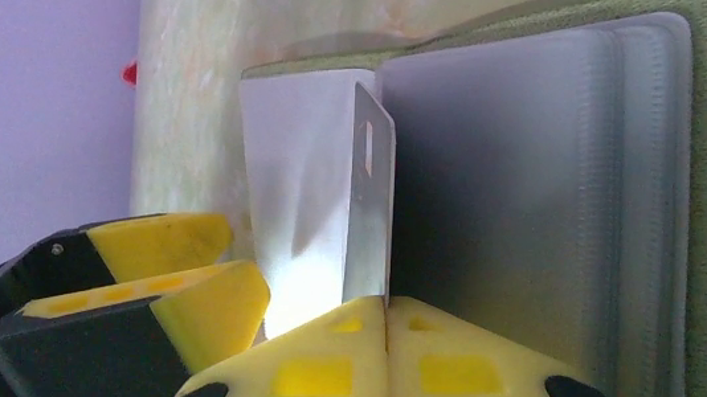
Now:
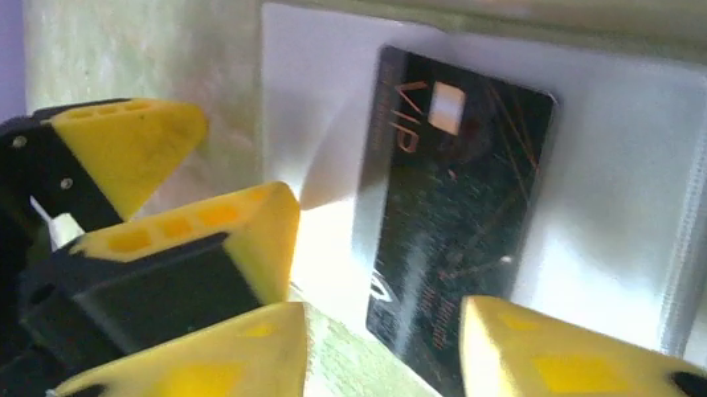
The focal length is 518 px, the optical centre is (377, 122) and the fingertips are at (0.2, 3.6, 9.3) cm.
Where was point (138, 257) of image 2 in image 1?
[64, 314]
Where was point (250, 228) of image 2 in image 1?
[188, 293]
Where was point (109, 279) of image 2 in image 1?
[23, 330]
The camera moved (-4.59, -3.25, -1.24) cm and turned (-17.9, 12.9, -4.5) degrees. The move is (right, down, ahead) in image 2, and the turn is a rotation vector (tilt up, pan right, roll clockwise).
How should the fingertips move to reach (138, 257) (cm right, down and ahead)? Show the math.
Match in image 1: (64, 314)
Lens distortion: small
Corrected for the turn = (64, 314) rotated by (17.9, -12.9, 4.5) degrees = (-106, 130)
Disparity in x = -106 − 138 = -244 px
Pixels from centre = -106 − 377 = -483 px
Depth = (focal length × move right − pixels from centre × move ahead) ÷ disparity = (518 × (-4.59) − (-483) × (-1.24)) ÷ (-244) = (-2377.62 − 598.92) ÷ (-244) = -2976.54 ÷ (-244) = 12.2 cm
Right of the camera = (x − centre x) × depth ÷ focal length = (138 − 377) × 12.2 ÷ 518 = -5.6 cm
Down from the camera = (y − centre y) × depth ÷ focal length = (257 − 122) × 12.2 ÷ 518 = 3.2 cm
Offset = (right, down, depth) − fingertips = (-5.6, 3.2, 12.2) − (0.2, 3.6, 9.3) = (-5.8, -0.4, 2.9) cm
Between the fingers? no
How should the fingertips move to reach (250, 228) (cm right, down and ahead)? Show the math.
Match in image 1: (188, 293)
Lens distortion: small
Corrected for the turn = (188, 293) rotated by (17.9, -12.9, 4.5) degrees = (47, 114)
Disparity in x = 47 − 250 = -203 px
Pixels from centre = 47 − 377 = -330 px
Depth = (focal length × move right − pixels from centre × move ahead) ÷ disparity = (518 × (-4.59) − (-330) × (-1.24)) ÷ (-203) = (-2377.62 − 409.2) ÷ (-203) = -2786.82 ÷ (-203) = 13.7 cm
Right of the camera = (x − centre x) × depth ÷ focal length = (250 − 377) × 13.7 ÷ 518 = -3.4 cm
Down from the camera = (y − centre y) × depth ÷ focal length = (228 − 122) × 13.7 ÷ 518 = 2.8 cm
Offset = (right, down, depth) − fingertips = (-3.4, 2.8, 13.7) − (0.2, 3.6, 9.3) = (-3.6, -0.8, 4.4) cm
Between the fingers? no
